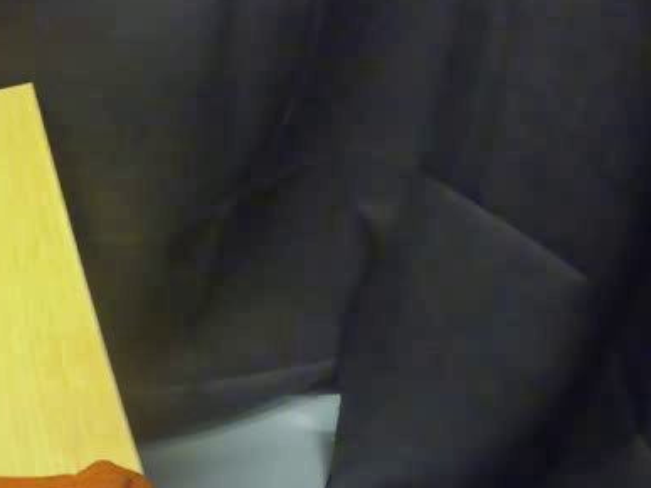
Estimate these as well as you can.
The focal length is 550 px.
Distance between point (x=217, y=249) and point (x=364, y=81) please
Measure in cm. 24.6 centimeters
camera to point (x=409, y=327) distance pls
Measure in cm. 61.4 centimeters
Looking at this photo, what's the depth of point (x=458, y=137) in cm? 52.4 centimeters
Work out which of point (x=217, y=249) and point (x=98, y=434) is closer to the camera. point (x=98, y=434)
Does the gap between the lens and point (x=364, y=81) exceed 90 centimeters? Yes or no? no
